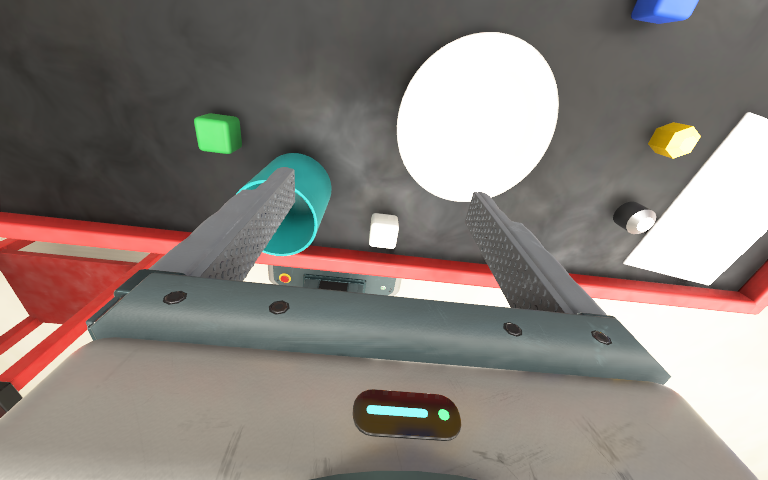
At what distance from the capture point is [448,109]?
337 millimetres

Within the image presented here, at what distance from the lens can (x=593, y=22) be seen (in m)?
0.301

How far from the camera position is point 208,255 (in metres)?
0.104

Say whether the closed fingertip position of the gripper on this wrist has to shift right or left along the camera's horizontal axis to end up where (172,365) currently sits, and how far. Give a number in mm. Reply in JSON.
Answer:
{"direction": "left", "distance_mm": 39}

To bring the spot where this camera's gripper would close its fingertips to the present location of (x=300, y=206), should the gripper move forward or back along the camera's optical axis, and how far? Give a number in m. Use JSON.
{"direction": "forward", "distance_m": 0.192}

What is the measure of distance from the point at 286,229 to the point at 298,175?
85 millimetres

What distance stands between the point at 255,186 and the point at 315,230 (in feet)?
0.329

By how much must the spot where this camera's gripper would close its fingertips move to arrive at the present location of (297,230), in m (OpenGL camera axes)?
(-0.106, -0.018, -0.161)

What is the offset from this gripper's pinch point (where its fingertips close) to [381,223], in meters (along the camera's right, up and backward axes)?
(-0.003, -0.009, -0.173)

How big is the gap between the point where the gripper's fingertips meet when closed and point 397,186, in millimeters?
187

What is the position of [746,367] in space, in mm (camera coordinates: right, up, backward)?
(2350, -827, -1929)

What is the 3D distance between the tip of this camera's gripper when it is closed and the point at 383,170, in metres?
0.180

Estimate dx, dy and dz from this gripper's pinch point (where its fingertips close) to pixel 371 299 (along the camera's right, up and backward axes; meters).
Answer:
(-0.003, -0.046, 0.128)

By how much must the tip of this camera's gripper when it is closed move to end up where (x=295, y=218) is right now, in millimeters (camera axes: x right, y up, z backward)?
(-117, -1, -189)

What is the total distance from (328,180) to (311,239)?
0.097 metres

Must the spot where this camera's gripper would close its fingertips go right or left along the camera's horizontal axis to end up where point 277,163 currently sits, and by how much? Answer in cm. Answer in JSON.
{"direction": "left", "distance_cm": 11.7}

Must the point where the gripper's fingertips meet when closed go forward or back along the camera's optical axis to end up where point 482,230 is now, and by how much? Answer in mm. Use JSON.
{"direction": "back", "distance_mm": 25}

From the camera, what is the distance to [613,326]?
0.269 feet

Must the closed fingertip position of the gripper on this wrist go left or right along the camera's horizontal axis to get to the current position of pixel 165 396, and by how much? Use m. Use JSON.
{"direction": "left", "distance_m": 0.036}

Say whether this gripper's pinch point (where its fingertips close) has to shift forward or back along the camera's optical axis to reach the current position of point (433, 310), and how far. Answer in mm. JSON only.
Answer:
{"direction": "back", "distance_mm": 128}
